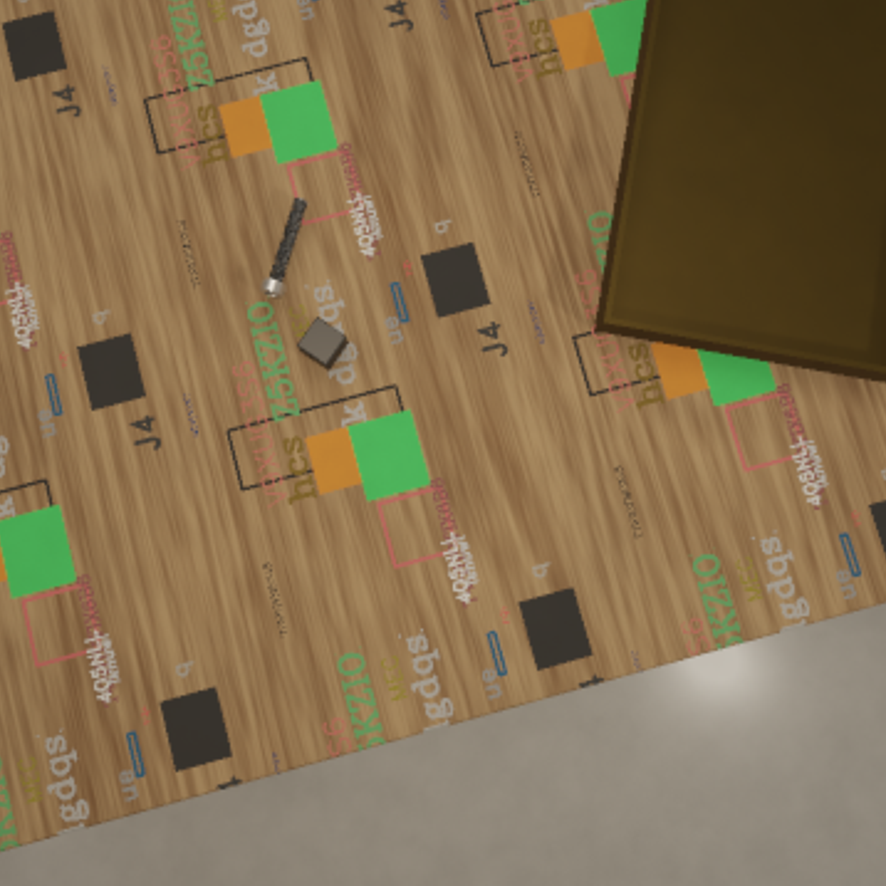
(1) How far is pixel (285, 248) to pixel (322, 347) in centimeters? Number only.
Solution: 7.3
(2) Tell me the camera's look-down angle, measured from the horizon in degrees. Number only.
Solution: 85
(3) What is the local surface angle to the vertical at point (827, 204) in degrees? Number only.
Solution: 90
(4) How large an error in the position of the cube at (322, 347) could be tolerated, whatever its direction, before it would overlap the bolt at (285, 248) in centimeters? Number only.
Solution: 2.9
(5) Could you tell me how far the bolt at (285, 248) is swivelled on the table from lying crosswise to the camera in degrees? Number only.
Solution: 74
